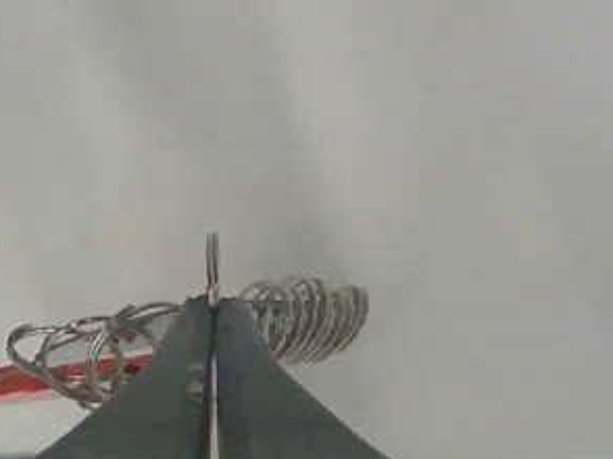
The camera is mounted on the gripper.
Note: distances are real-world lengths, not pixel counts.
The distance from the spot at pixel (x=63, y=420) to the spot at pixel (x=261, y=443) is 9.1 in.
The spot at pixel (x=280, y=435) and the spot at pixel (x=167, y=234) sit about 9.1 in from each other.
The distance separating the spot at pixel (x=511, y=426) and the spot at pixel (x=541, y=153) is roughly 4.2 in.
